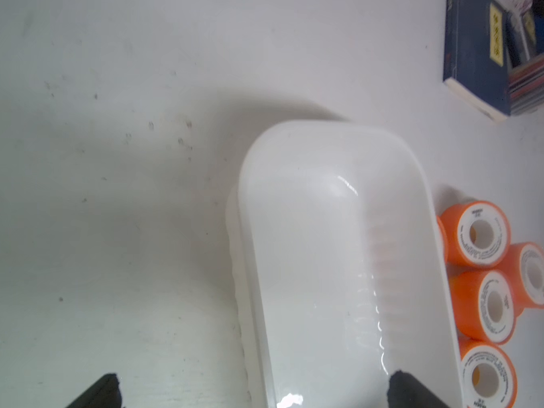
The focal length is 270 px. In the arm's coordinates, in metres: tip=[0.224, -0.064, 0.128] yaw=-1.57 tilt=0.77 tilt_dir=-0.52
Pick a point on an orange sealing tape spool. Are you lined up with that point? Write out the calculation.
Orange sealing tape spool: pixel (478, 230)
Going straight down, the gripper lands at: (198, 337)
Offset right in the image ≈ 0.307 m
Offset up in the image ≈ 0.092 m
Image right, in the arm's axes = (cos(yaw), sin(yaw)) = (cos(-1.57), sin(-1.57)) = (0.001, -1.000)
Image up, in the arm's axes = (-sin(yaw), cos(yaw)) = (1.000, 0.001)
Move = offset right · image right + offset up · image up = 0.307 · (0.001, -1.000) + 0.092 · (1.000, 0.001) = (0.092, -0.307) m
Target = tip + move = (0.224, -0.064) + (0.092, -0.307) = (0.316, -0.371) m
Distance to move = √(0.092² + (-0.307)²) = 0.320 m
Lined up (within 0.02 m)? 0.320 ≥ 0.02, so no
